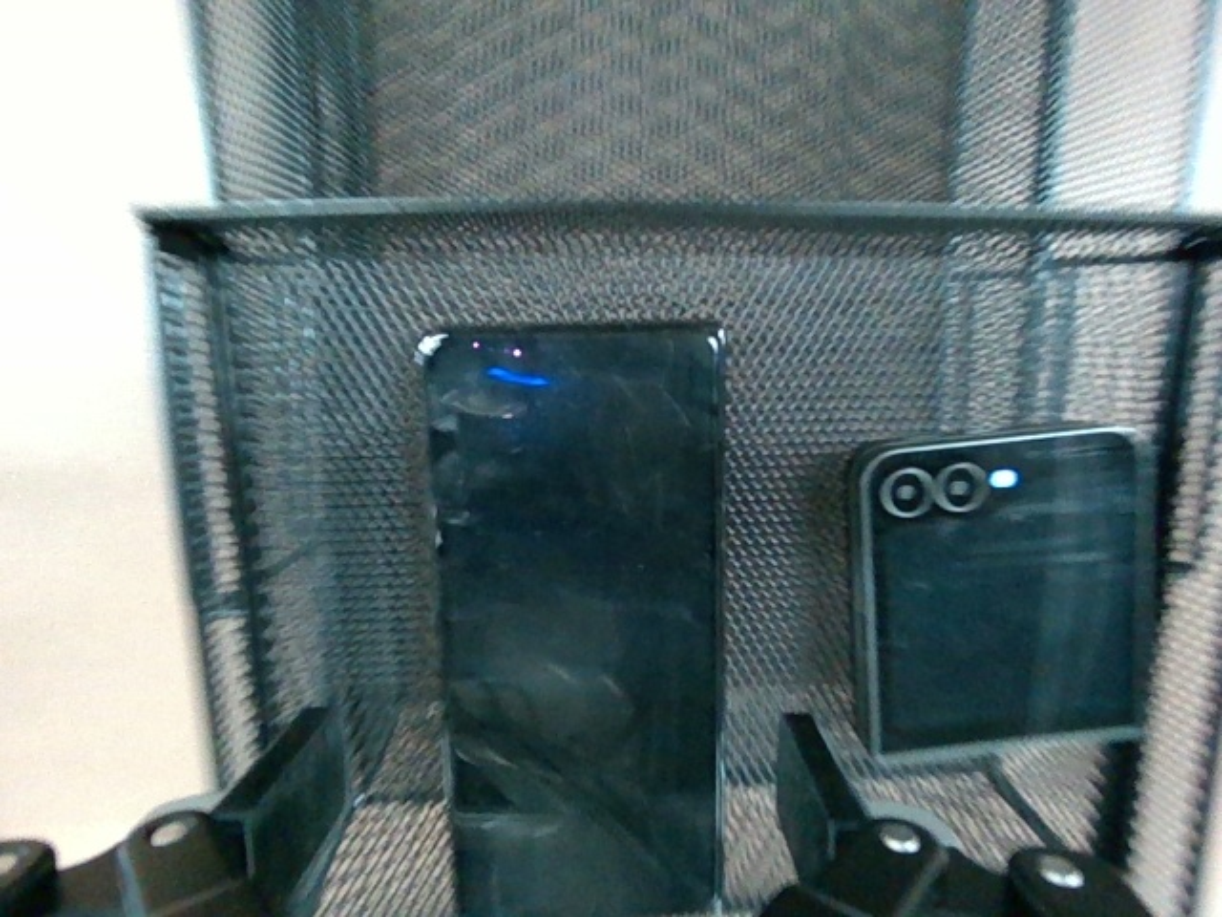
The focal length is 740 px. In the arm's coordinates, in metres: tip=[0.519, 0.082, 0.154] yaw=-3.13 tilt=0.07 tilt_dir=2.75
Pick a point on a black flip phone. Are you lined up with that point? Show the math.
Black flip phone: pixel (1001, 595)
Going straight down, the gripper lands at: (566, 692)
Gap right in the image ≈ 0.108 m
Gap up in the image ≈ 0.023 m
Image right, in the arm's axes = (cos(yaw), sin(yaw)) = (cos(-3.13), sin(-3.13)) = (-1.000, -0.012)
Image up, in the arm's axes = (-sin(yaw), cos(yaw)) = (0.012, -1.000)
Move = gap right × image right + gap up × image up = 0.108 × (-1.000, -0.012) + 0.023 × (0.012, -1.000) = (-0.108, -0.024) m
Goal = tip + move = (0.519, 0.082) + (-0.108, -0.024) = (0.411, 0.058) m
Length of the move = √((-0.108)² + (-0.024)²) = 0.111 m
Lined up (within 0.02 m)? 0.111 ≥ 0.02, so no
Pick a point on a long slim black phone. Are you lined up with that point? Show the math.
Long slim black phone: pixel (573, 595)
Going straight down, the gripper lands at: (566, 692)
Gap right in the image ≈ 0.002 m
Gap up in the image ≈ 0.026 m
Image right, in the arm's axes = (cos(yaw), sin(yaw)) = (cos(-3.13), sin(-3.13)) = (-1.000, -0.012)
Image up, in the arm's axes = (-sin(yaw), cos(yaw)) = (0.012, -1.000)
Move = gap right × image right + gap up × image up = 0.002 × (-1.000, -0.012) + 0.026 × (0.012, -1.000) = (-0.002, -0.026) m
Goal = tip + move = (0.519, 0.082) + (-0.002, -0.026) = (0.517, 0.056) m
Length of the move = √((-0.002)² + (-0.026)²) = 0.026 m
Lined up (within 0.02 m)? 0.026 ≥ 0.02, so no
